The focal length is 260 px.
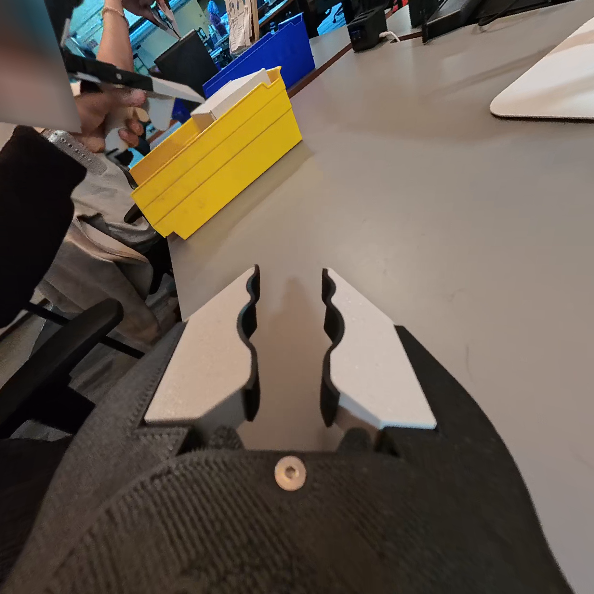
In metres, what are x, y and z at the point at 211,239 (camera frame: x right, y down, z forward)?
(-0.130, -0.088, 0.393)

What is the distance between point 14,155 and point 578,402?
1.848 feet

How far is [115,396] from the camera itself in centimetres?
6.8

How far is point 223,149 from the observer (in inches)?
15.16

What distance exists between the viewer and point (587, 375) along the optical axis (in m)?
0.124

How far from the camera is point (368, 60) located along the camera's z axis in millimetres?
517

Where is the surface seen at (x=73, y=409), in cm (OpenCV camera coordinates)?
(-31.8, 15.9, 36.9)

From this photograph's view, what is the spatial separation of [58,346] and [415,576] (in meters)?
0.467

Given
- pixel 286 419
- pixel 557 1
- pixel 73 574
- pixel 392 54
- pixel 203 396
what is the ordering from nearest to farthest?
1. pixel 73 574
2. pixel 203 396
3. pixel 286 419
4. pixel 557 1
5. pixel 392 54

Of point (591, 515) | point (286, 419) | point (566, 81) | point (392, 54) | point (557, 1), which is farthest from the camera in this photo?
point (392, 54)

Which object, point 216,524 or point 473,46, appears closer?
point 216,524

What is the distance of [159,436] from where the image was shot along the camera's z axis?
0.195 feet

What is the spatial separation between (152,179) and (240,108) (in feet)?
0.526

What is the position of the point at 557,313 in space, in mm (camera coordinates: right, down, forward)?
(138, 8, 142)

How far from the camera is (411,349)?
3.30 inches

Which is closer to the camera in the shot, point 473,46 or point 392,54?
point 473,46

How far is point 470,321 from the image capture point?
0.524ft

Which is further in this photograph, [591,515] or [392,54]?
[392,54]

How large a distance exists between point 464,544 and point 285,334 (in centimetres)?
18.2

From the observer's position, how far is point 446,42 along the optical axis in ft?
1.290

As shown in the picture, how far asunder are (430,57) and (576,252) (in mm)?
411

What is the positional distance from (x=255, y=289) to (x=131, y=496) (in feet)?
0.290

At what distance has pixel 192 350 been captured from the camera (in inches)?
3.19
